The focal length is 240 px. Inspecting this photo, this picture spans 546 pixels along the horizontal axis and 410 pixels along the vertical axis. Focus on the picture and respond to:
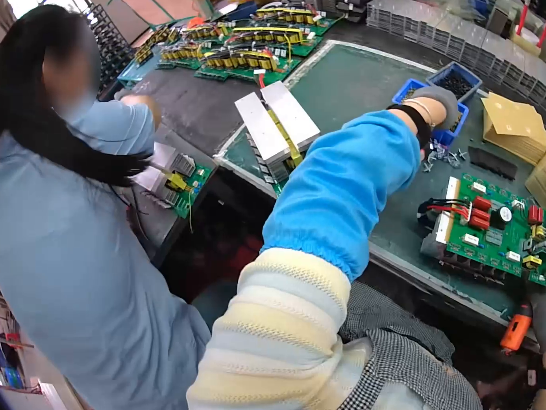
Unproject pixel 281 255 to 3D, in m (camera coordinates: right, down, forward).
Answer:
(0.006, 0.040, 0.192)

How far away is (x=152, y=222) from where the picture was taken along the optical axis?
1.804 ft

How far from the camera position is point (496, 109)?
0.302 m

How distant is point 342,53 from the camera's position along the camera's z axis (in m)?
0.560

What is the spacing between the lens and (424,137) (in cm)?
26.4

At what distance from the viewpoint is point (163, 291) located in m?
0.376

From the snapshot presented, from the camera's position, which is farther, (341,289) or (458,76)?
(458,76)

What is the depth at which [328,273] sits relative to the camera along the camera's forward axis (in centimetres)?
17.9

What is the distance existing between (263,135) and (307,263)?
0.276 m

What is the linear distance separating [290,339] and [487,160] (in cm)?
49.9

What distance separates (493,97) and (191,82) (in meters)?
0.874

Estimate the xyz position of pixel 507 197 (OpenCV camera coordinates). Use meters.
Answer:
(0.340, -0.004, 0.230)

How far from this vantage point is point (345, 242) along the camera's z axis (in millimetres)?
196

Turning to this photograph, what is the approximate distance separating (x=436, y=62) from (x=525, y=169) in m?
0.374

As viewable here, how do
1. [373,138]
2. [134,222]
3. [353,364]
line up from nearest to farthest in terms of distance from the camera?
[353,364]
[373,138]
[134,222]

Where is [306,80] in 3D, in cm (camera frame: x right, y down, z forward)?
(7.6, -31.5, 55.2)

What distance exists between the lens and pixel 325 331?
0.161 metres

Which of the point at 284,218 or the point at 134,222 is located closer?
the point at 284,218

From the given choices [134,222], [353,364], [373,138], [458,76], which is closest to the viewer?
[353,364]

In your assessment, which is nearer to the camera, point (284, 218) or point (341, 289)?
point (341, 289)

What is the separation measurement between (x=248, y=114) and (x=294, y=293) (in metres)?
0.351

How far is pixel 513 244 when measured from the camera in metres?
0.206

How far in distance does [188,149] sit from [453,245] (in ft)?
1.961
